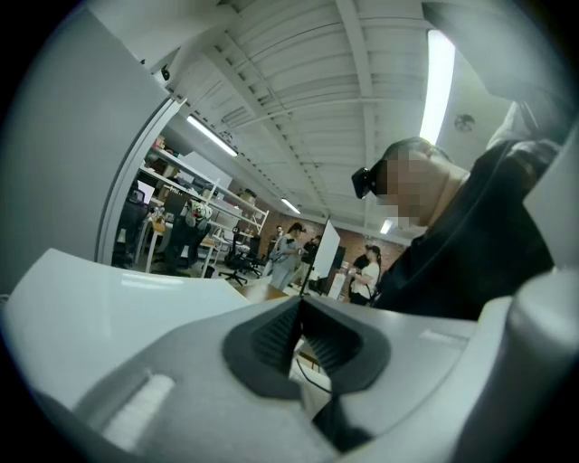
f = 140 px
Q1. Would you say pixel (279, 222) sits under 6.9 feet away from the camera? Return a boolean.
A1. false

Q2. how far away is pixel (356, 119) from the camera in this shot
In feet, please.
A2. 4.1 feet

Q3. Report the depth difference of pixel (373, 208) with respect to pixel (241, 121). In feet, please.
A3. 4.0 feet

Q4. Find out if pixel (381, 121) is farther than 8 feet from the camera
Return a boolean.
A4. false

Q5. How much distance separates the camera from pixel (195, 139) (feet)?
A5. 7.2 feet

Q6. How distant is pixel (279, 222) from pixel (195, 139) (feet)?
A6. 11.7 feet

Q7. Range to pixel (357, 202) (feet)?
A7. 10.5 feet

